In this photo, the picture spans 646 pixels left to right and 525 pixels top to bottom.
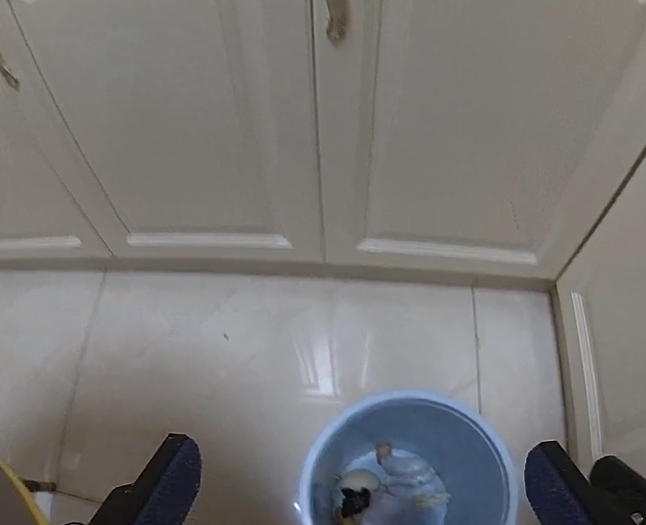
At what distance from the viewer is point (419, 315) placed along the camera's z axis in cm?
79.8

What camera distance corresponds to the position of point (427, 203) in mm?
620

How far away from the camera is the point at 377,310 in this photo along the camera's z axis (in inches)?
31.73

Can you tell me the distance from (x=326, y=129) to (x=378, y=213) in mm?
170

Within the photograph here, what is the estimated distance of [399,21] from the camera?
1.296 ft

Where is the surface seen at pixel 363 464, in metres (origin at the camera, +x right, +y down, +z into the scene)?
(0.055, 0.284, 0.616)

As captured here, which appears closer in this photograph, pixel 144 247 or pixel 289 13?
pixel 289 13

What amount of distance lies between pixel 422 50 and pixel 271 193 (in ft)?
0.94

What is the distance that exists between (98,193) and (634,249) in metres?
0.79

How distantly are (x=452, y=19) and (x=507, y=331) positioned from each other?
56.1 centimetres

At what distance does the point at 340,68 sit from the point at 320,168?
0.16 m

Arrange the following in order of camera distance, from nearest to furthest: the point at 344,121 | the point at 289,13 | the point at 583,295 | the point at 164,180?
the point at 289,13 → the point at 344,121 → the point at 164,180 → the point at 583,295

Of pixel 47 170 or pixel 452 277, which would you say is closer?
pixel 47 170

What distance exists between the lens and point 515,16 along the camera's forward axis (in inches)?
14.54

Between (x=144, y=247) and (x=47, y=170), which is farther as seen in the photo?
(x=144, y=247)

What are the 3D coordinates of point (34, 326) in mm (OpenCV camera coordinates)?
(-596, 109, 827)

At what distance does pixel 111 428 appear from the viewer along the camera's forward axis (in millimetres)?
713

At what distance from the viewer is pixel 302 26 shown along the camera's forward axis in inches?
16.12

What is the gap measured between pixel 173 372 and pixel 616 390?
730 mm

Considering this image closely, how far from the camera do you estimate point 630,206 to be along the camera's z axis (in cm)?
54.4

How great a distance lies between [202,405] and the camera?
2.401 ft

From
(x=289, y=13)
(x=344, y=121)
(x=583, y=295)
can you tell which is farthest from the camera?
(x=583, y=295)

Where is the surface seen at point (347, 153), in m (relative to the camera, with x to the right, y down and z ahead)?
(0.028, -0.131, 0.554)
